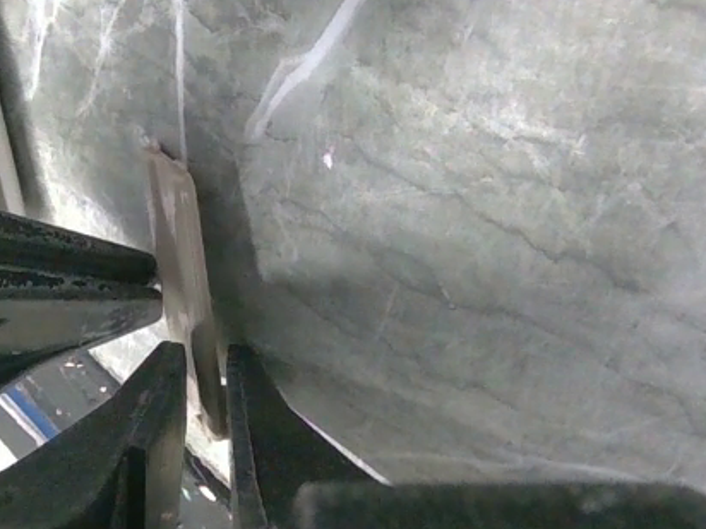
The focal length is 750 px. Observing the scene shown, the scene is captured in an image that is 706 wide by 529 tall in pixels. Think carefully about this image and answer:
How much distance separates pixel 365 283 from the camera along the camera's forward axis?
0.384 feet

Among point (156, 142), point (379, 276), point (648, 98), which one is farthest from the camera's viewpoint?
point (156, 142)

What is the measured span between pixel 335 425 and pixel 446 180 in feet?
0.202

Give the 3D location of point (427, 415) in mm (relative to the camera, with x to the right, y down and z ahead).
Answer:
(11, 24, 122)

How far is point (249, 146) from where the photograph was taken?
0.118 meters

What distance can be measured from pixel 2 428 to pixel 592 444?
0.887ft

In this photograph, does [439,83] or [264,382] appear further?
[264,382]

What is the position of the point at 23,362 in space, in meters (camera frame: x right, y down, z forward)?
(-0.067, 0.020, 0.142)

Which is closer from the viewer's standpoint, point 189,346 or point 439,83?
point 439,83

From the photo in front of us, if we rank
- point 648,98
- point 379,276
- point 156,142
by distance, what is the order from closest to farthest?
1. point 648,98
2. point 379,276
3. point 156,142

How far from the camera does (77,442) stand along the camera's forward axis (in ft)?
0.289

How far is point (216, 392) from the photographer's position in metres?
0.143

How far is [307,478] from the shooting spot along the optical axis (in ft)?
0.263

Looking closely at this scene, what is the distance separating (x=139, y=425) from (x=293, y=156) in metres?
0.046

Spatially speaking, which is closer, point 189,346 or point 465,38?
point 465,38

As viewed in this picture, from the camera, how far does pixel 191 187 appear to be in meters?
0.130

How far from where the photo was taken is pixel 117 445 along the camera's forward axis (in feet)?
0.282

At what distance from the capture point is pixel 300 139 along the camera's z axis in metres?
0.111

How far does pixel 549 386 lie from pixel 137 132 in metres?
0.085

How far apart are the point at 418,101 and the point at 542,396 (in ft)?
0.140

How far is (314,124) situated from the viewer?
0.352ft

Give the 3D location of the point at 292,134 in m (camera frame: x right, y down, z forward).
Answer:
(-0.009, -0.019, 0.111)

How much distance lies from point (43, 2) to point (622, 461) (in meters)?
0.127
